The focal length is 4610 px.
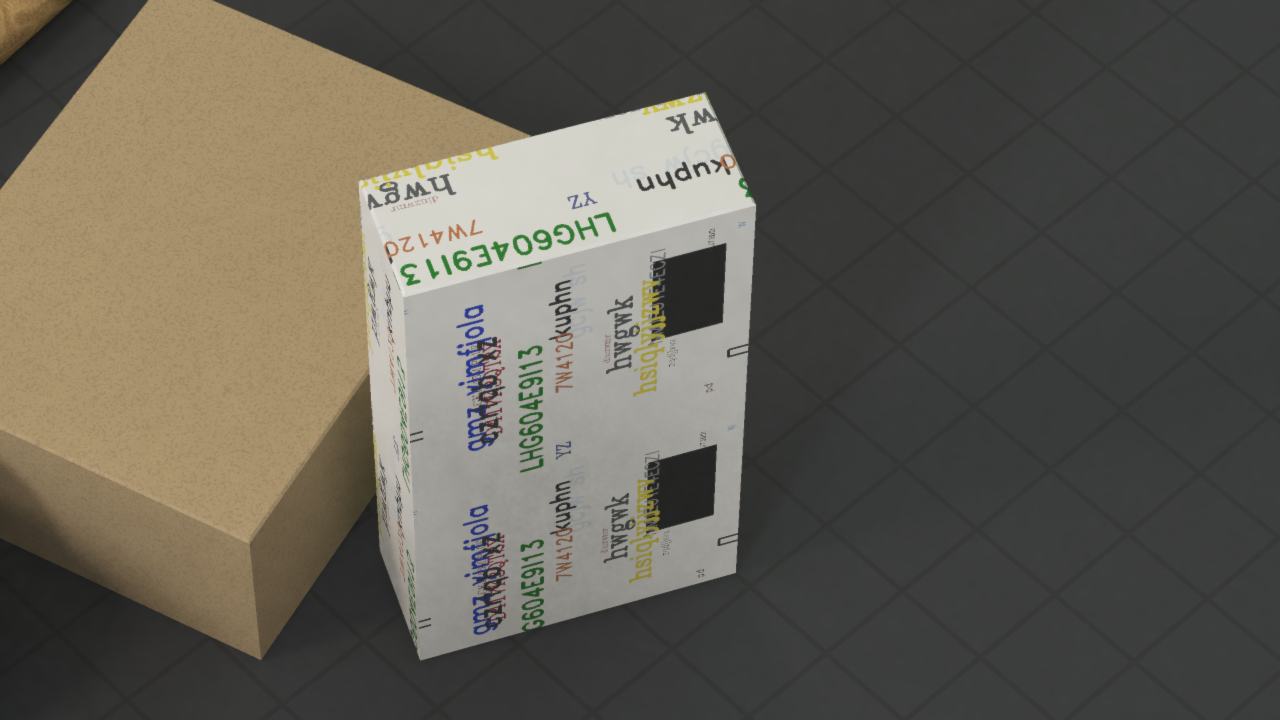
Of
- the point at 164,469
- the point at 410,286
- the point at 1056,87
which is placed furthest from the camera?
the point at 1056,87

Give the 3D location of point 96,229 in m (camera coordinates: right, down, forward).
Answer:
(-0.158, -0.038, 1.337)

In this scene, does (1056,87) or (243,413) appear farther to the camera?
(1056,87)

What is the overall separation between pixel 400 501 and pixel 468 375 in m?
0.074

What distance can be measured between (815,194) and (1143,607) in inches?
6.97

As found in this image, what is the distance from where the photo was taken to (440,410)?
122.8cm

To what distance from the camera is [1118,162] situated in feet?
4.710

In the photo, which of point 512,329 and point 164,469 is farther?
point 164,469

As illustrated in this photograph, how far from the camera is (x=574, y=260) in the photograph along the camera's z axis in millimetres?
1194

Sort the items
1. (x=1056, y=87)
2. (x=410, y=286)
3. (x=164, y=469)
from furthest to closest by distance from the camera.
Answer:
(x=1056, y=87), (x=164, y=469), (x=410, y=286)

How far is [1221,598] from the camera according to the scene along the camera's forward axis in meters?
1.341

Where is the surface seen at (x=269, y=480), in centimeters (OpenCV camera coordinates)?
(-10.3, 3.4, 128.6)

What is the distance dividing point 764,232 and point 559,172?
22.0 centimetres

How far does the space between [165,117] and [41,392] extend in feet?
0.342

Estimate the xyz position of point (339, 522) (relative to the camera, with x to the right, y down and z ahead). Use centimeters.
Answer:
(-8.7, 4.7, 133.8)

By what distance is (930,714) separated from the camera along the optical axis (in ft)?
4.319

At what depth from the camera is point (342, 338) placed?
1.315m

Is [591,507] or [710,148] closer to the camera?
[710,148]

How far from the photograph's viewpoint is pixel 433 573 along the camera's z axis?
1290 mm

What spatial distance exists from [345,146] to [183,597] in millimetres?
143

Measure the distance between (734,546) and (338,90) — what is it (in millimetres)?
182

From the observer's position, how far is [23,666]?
52.04 inches

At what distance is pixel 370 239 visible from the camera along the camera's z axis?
121.1cm
